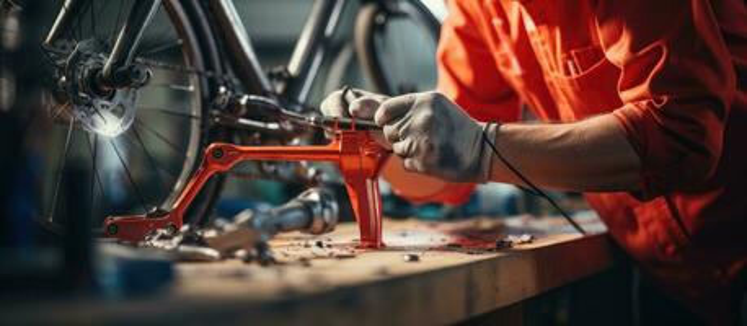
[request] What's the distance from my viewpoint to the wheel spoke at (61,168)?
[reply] roughly 1.92 m
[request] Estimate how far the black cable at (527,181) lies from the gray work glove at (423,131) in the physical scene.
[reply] roughly 0.17 m
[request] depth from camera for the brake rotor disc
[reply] roughly 1.78 m
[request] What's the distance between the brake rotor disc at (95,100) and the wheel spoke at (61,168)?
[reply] roughly 0.18 m
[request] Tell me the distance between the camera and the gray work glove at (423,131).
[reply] roughly 1.71 m
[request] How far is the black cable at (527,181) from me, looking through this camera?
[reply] roughly 1.77 m
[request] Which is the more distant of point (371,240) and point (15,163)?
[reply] point (371,240)
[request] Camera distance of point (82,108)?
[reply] roughly 1.77 m
